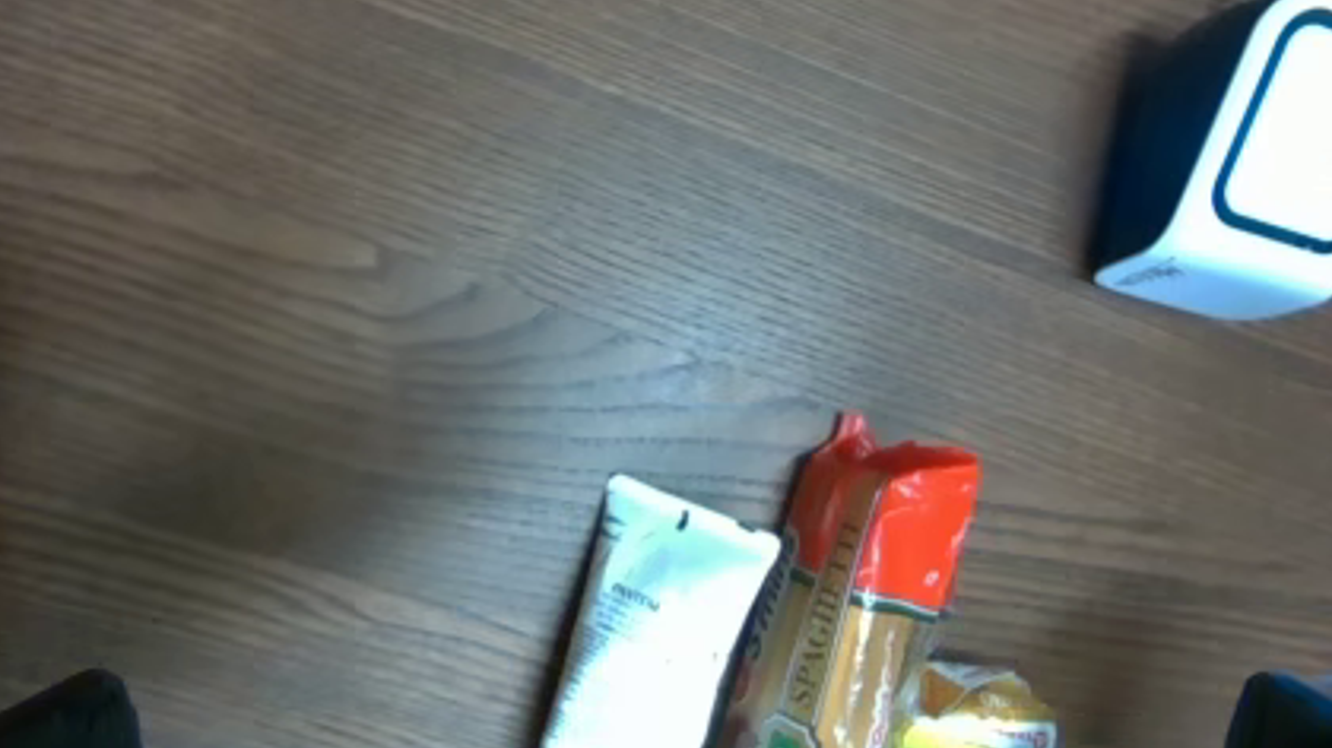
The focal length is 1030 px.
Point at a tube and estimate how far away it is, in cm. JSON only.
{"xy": [677, 559], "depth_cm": 38.0}
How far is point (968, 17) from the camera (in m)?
0.447
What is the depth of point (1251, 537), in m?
0.480
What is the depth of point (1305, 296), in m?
0.423
